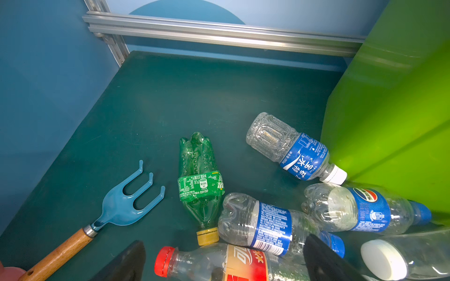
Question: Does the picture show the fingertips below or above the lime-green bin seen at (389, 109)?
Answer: below

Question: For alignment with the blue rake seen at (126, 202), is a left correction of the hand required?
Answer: yes

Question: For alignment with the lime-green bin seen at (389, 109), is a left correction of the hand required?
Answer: no

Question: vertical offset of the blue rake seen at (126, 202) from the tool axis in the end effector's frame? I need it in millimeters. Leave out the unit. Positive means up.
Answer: -88

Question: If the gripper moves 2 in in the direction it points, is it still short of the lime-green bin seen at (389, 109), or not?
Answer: yes

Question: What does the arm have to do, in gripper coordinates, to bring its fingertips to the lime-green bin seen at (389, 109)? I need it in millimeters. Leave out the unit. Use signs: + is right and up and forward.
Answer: (182, 52, 108)

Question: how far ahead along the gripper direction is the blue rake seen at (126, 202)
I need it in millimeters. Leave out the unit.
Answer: 132

